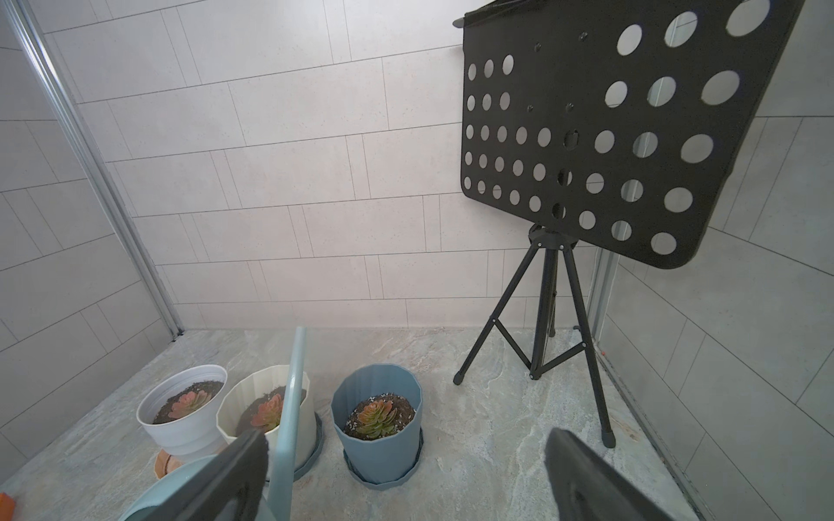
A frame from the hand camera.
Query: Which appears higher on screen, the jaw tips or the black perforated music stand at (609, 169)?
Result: The black perforated music stand at (609, 169)
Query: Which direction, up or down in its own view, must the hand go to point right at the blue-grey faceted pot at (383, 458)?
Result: Down
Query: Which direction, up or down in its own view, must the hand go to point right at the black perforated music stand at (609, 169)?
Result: Up
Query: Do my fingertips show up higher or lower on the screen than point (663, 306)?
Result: Lower
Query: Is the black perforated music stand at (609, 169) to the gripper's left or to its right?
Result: Right
